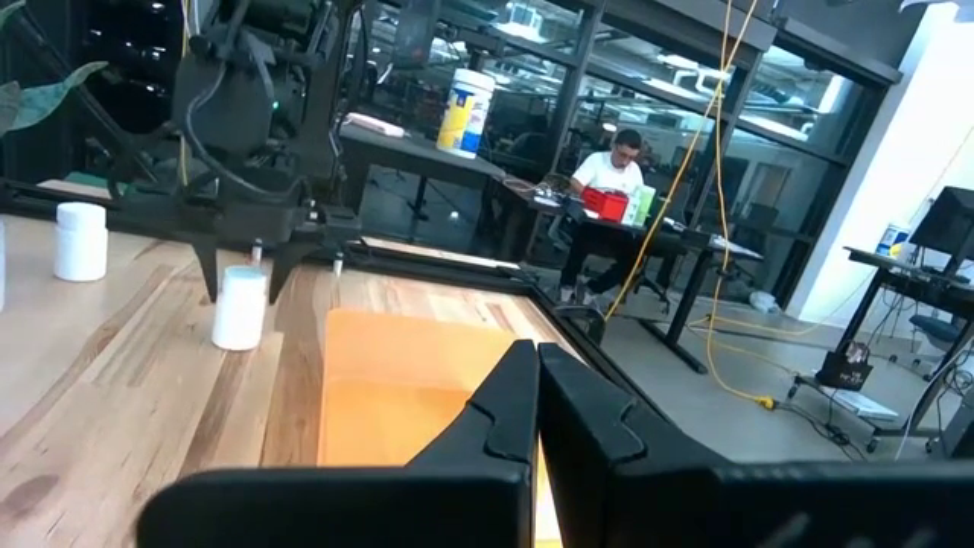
please estimate depth for the bottle @ (x=82, y=233)
Reply in plain English.

It's about 47.3 centimetres away.

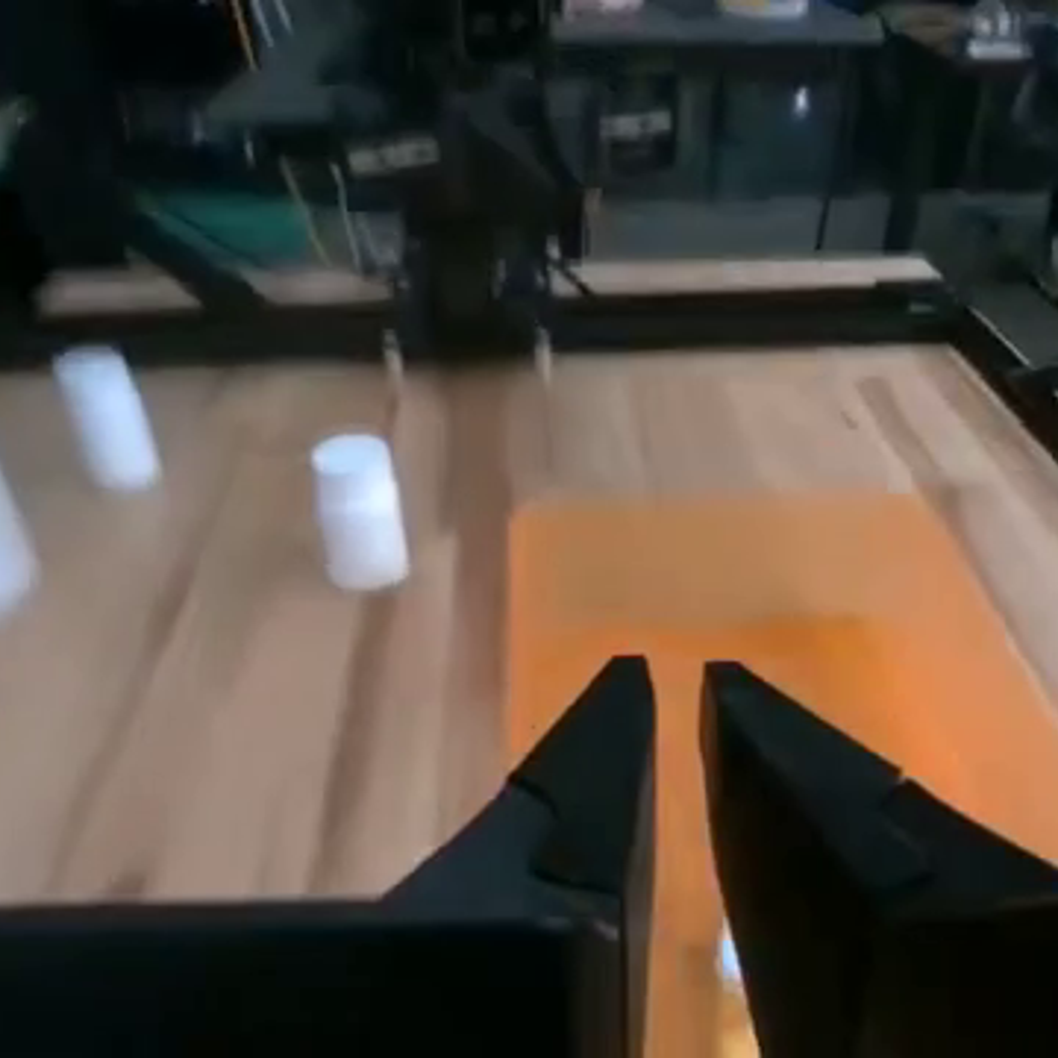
please estimate depth for the bottle @ (x=357, y=483)
Reply in plain English.

It's about 45.3 centimetres away.

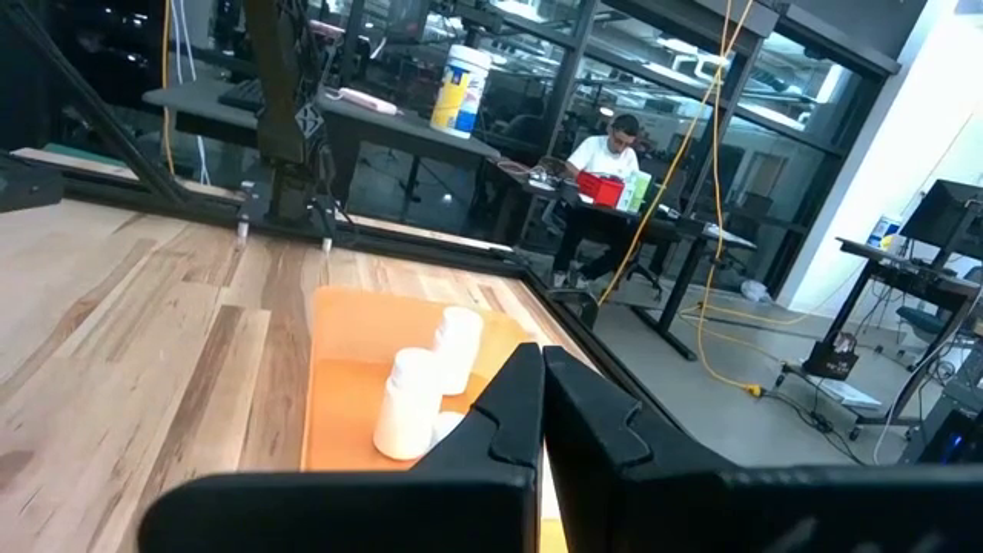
please estimate depth for the bottle @ (x=410, y=401)
Reply in plain English.

It's about 34.1 centimetres away.

